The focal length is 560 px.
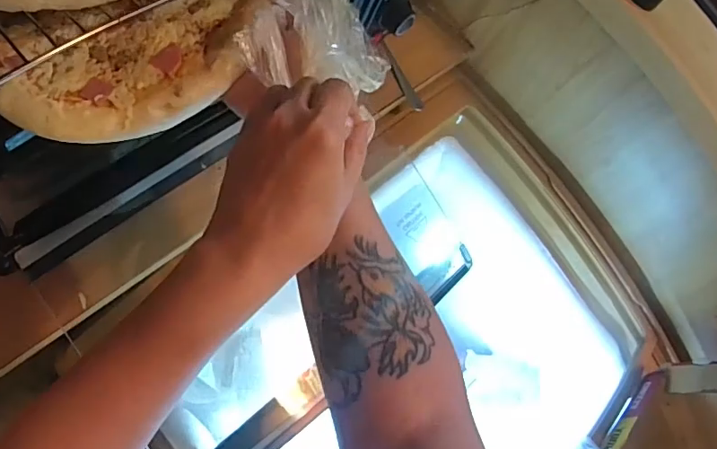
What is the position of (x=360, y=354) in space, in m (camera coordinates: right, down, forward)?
(0.003, 0.072, 0.310)

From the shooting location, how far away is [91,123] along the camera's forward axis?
12.30 inches

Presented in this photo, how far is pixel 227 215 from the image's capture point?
0.904 feet

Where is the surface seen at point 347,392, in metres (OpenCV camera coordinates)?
(-0.003, 0.095, 0.311)

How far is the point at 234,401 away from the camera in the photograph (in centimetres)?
57.6

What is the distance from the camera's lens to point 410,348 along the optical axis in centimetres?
30.8

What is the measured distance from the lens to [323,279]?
1.060 ft

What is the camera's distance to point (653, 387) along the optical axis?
631 mm

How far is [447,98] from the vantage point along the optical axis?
2.461 ft

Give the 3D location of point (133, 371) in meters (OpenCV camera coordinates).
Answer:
(-0.108, 0.072, 0.247)

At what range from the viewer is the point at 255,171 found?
0.901 feet

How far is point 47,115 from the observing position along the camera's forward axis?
305 millimetres
